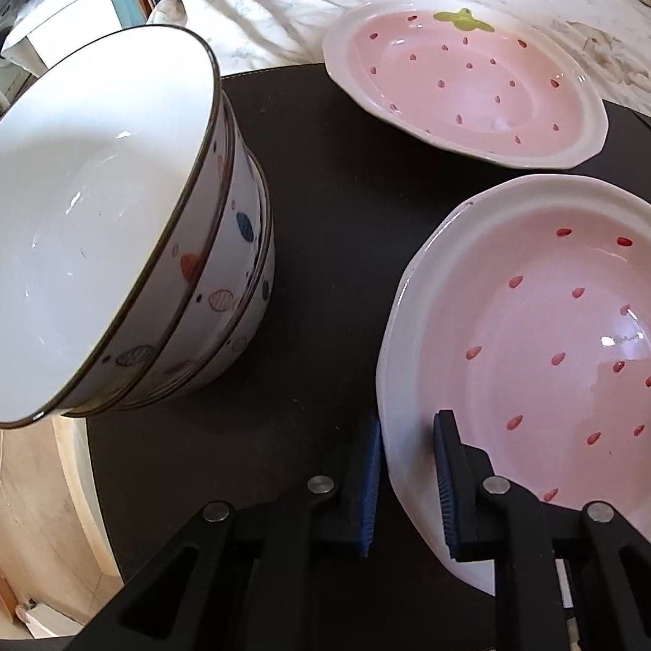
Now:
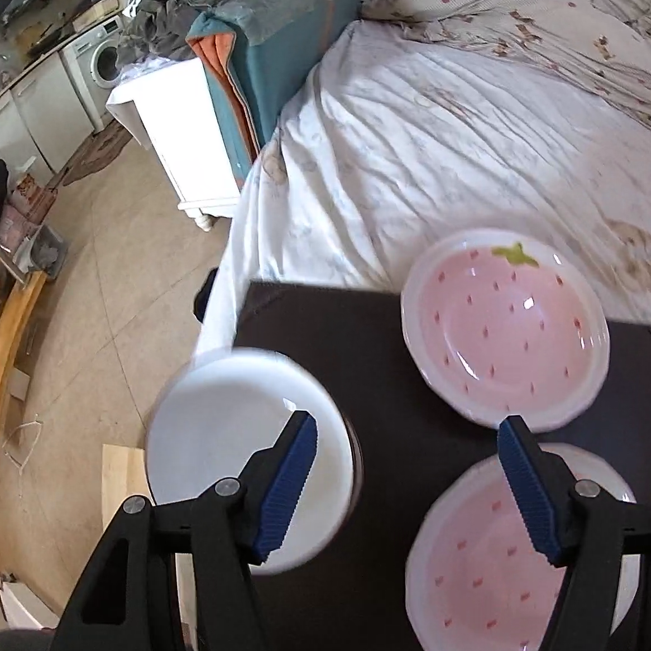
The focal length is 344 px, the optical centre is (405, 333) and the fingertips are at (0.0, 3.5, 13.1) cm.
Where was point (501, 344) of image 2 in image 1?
[465, 96]
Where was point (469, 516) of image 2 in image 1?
[470, 301]
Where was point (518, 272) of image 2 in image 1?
[471, 36]
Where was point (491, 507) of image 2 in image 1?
[507, 283]
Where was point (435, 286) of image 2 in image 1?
[367, 43]
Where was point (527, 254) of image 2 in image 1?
[478, 19]
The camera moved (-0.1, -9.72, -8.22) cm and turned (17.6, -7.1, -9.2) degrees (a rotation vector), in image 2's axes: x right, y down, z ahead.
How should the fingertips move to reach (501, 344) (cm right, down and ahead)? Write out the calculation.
Match in image 1: (465, 96)
Lens distortion: too large to triangulate
Depth by eye ~ 30.4 cm
Right of the camera ~ 8.7 cm
Down from the camera ~ 1.0 cm
Offset = (right, down, depth) - fingertips = (8.7, 1.0, 30.4) - (0.0, 3.5, 13.1) = (8.7, -2.5, 17.3) cm
Would the fingertips close on that exact spot? no
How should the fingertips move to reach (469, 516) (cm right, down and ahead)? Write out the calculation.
Match in image 1: (470, 301)
Lens distortion: too large to triangulate
Depth by eye ~ 22.7 cm
Right of the camera ~ 4.8 cm
Down from the camera ~ 13.7 cm
Offset = (right, down, depth) - fingertips = (4.8, 13.7, 22.7) - (0.0, 3.5, 13.1) = (4.8, 10.2, 9.6) cm
Would the fingertips close on that exact spot? no
